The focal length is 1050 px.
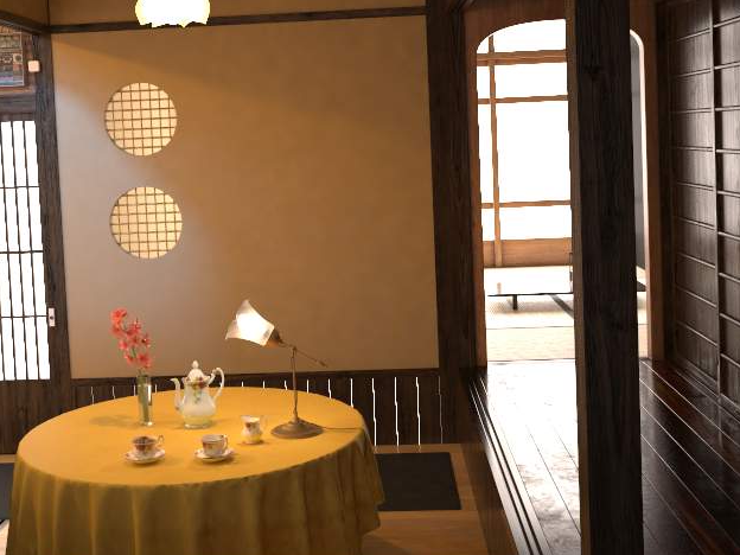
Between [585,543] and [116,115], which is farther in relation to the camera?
[116,115]

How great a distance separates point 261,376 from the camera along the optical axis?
6105mm

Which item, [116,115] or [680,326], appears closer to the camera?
[680,326]

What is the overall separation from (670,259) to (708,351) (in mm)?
706

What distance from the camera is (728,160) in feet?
15.8

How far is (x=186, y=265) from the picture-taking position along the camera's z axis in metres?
6.03

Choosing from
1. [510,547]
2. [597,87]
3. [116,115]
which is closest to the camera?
[597,87]

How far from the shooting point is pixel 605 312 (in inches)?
82.6

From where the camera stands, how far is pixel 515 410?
5134mm

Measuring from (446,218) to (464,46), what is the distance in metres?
0.97

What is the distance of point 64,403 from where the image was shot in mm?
6141

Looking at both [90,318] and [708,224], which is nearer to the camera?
[708,224]

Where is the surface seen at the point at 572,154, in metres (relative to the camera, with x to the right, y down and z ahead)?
(0.41, -0.25, 2.13)

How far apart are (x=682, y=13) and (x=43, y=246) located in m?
3.78

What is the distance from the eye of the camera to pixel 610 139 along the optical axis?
2052 millimetres

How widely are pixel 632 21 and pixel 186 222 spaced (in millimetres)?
2746

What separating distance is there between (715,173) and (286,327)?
8.17 ft

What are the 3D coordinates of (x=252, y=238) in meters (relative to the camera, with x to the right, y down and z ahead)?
(-0.68, -0.22, 6.00)

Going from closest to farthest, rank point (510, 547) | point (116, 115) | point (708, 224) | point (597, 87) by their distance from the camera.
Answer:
point (597, 87) < point (510, 547) < point (708, 224) < point (116, 115)

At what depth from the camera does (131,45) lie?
231 inches

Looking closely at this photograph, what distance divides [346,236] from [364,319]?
1.60 feet

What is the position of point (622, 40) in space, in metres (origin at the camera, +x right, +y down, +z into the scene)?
(0.49, -0.46, 2.03)

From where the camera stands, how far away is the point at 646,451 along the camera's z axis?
4.46 meters
